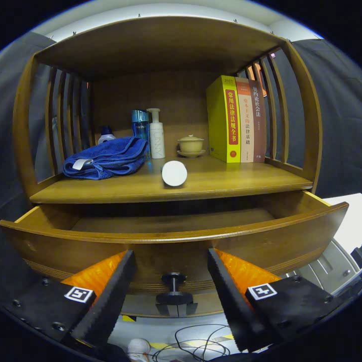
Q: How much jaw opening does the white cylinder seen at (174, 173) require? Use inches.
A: 1.5 inches.
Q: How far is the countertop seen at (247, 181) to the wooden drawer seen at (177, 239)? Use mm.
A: 192 millimeters.
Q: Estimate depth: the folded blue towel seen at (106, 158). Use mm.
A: 331 millimeters.
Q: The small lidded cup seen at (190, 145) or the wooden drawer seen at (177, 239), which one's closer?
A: The wooden drawer.
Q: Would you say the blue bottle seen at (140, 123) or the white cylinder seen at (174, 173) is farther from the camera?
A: The blue bottle.
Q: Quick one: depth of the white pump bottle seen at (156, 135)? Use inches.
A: 19.9 inches.
